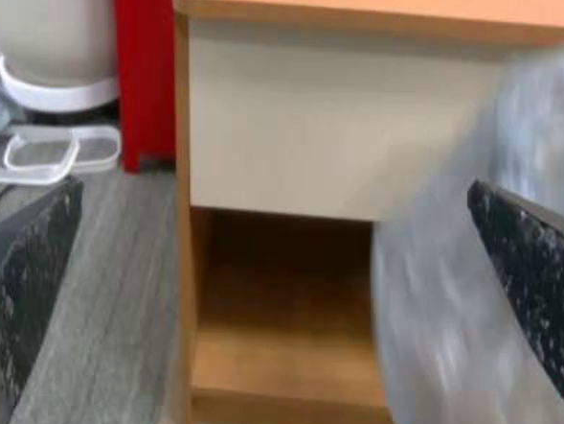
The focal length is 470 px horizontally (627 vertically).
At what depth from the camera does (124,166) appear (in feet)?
3.32

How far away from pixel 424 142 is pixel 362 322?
0.30 metres

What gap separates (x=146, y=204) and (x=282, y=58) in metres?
0.61

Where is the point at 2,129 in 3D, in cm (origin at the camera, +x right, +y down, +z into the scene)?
(-64.8, -14.4, 101.2)

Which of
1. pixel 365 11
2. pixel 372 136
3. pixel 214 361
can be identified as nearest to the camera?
pixel 365 11

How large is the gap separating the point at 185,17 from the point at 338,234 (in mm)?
493

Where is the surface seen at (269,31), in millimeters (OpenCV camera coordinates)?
(-11, -114, 389)

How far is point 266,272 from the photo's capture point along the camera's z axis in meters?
0.73

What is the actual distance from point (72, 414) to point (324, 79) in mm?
478

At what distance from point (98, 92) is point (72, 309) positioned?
19.02 inches

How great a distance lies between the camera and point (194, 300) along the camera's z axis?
0.56 meters

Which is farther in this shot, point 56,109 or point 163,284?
point 56,109

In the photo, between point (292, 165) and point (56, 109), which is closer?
point (292, 165)

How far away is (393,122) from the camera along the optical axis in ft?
1.41

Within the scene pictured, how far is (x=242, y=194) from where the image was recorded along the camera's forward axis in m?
0.46

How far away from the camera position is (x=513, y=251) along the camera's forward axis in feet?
0.37

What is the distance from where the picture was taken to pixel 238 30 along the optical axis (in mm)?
387

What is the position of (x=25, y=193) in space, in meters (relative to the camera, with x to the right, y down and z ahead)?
(-0.530, -0.029, 0.912)

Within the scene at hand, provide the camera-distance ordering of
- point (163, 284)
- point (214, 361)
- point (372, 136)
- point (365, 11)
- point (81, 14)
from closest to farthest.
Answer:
point (365, 11) → point (372, 136) → point (214, 361) → point (163, 284) → point (81, 14)

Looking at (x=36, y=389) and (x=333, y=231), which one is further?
(x=333, y=231)

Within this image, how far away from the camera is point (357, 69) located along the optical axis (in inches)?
16.01

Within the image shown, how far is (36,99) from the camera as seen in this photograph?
1.02m

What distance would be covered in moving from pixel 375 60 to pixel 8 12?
2.923ft
